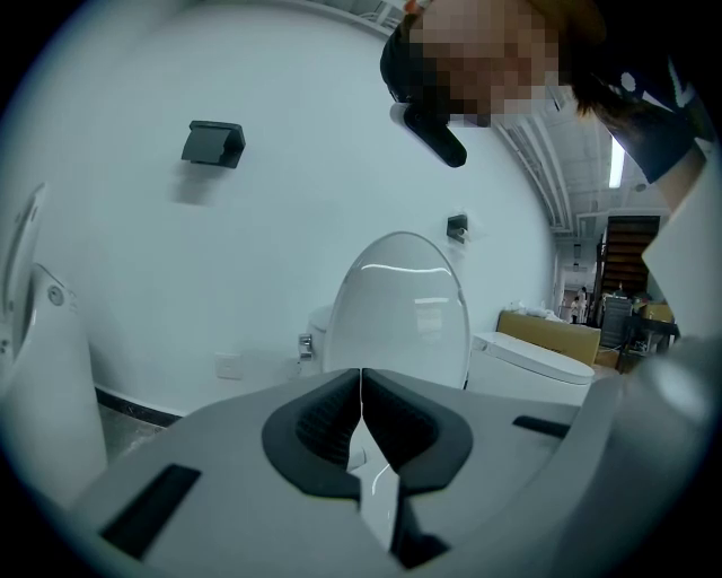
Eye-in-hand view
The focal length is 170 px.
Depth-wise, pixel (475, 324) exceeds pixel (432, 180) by 262 mm.
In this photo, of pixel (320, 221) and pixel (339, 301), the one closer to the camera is pixel (339, 301).
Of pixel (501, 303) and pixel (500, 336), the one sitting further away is pixel (501, 303).
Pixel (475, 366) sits 861 mm from the camera.
